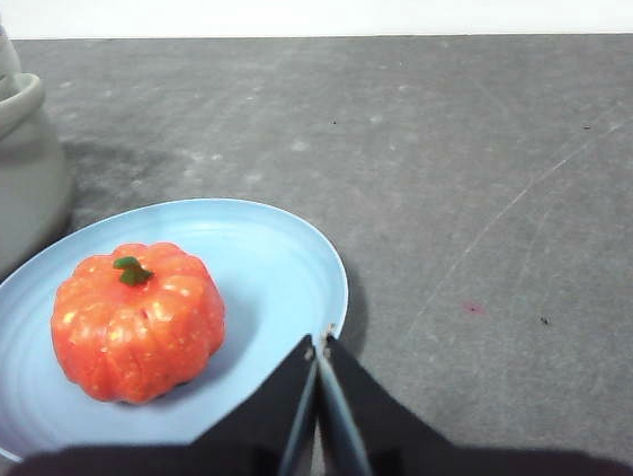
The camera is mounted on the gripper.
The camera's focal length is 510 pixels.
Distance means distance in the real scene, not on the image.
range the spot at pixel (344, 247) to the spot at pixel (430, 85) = 28.9 cm
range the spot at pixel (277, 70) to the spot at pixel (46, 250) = 39.4 cm
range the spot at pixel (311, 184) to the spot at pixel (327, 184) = 1.3 cm
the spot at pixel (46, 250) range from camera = 31.3 cm
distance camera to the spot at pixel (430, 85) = 54.9 cm
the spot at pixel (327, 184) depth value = 40.4 cm
